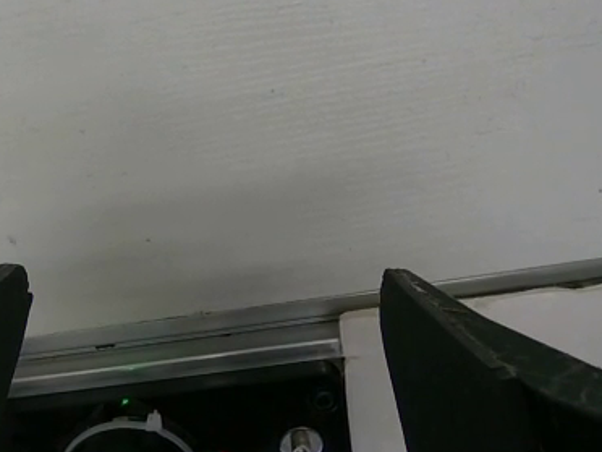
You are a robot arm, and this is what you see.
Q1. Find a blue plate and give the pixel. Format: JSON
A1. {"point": null}

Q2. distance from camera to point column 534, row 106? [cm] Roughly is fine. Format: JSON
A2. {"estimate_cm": 25}

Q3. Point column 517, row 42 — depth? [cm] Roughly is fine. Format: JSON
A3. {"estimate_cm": 24}

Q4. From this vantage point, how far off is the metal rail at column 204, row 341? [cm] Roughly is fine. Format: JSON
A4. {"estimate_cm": 28}

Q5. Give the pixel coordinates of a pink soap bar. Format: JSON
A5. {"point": null}

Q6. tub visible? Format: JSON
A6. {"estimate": false}

